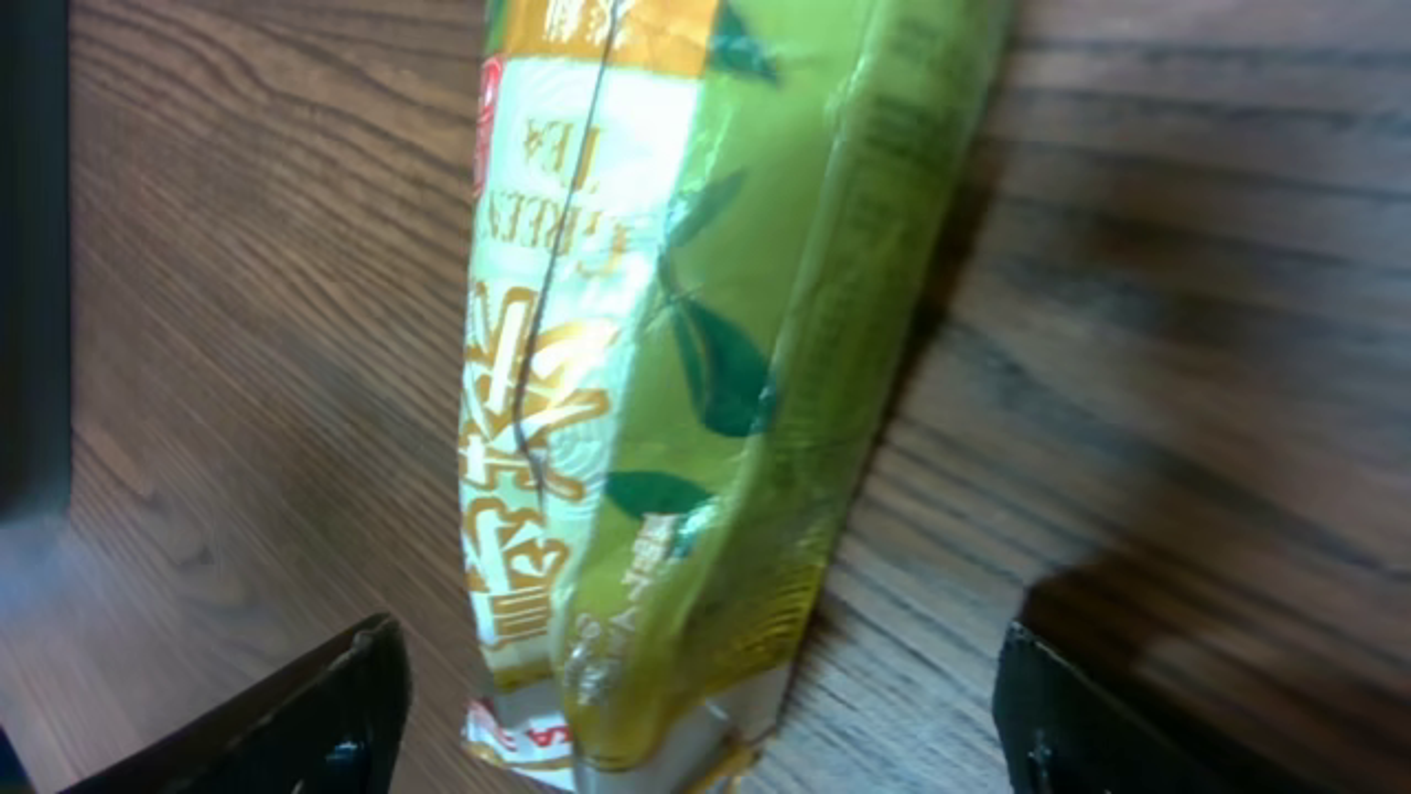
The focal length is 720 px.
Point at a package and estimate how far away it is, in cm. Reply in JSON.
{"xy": [722, 140], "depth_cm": 6.4}
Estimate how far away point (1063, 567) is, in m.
0.095
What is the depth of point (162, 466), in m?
0.253
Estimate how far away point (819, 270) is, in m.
0.070
